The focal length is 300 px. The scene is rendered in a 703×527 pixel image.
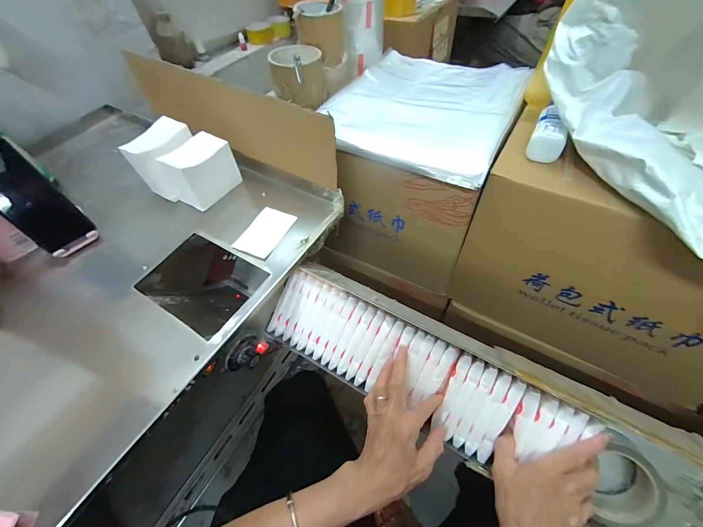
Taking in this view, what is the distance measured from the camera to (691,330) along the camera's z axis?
17.92 inches

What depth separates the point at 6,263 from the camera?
0.490 meters

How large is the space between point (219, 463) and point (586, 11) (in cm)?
122.2

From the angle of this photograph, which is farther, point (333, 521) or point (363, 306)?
point (363, 306)

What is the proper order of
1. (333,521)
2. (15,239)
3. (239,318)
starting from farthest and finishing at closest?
(15,239) > (239,318) > (333,521)

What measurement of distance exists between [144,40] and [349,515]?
3.607 feet

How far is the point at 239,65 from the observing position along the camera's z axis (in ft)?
3.416

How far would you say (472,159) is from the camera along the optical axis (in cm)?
47.6

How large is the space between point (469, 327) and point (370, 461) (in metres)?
0.513

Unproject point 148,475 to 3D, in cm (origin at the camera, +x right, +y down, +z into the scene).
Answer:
(-57.9, 60.8, 85.2)

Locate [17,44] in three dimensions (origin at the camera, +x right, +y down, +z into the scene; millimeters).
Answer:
(-659, -434, 589)

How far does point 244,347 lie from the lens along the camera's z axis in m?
0.464

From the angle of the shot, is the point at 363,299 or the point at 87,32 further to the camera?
the point at 87,32

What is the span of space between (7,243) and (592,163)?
88.4 cm

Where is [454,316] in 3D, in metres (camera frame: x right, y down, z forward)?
(0.269, 0.138, 0.777)

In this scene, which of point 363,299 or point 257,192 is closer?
point 363,299

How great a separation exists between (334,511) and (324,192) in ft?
1.459

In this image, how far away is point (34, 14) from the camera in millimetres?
592

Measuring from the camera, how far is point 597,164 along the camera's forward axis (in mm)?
401

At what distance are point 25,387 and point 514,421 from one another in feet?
2.425

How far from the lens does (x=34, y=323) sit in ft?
1.543

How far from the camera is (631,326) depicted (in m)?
0.506

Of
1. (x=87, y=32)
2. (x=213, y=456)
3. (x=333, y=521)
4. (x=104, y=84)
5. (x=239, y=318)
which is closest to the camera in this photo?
(x=333, y=521)
